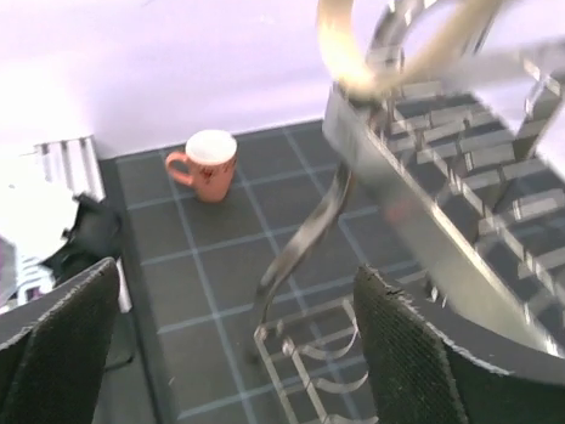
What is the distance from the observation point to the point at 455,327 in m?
0.10

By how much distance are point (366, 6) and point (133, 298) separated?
59.2cm

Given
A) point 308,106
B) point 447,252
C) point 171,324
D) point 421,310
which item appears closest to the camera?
point 421,310

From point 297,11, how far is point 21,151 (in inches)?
19.44

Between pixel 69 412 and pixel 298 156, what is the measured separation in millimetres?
710

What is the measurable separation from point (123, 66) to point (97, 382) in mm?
671

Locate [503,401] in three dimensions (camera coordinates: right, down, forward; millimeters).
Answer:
(31, 27, 69)

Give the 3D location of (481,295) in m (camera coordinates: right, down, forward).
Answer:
(0.080, 0.034, 0.198)

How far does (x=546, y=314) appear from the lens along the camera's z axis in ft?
2.09

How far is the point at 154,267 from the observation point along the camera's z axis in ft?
2.03

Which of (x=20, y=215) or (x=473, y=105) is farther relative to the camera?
(x=473, y=105)

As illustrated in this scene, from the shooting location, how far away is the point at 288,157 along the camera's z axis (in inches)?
31.19

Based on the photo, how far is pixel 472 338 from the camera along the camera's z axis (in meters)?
0.09

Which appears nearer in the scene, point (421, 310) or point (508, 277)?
point (421, 310)

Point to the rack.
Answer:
[461,205]

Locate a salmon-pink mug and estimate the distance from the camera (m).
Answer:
(205,163), 0.633 m

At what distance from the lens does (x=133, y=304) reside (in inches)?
22.85

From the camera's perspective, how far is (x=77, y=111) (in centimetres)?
73.2

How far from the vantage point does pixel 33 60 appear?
64.9 centimetres
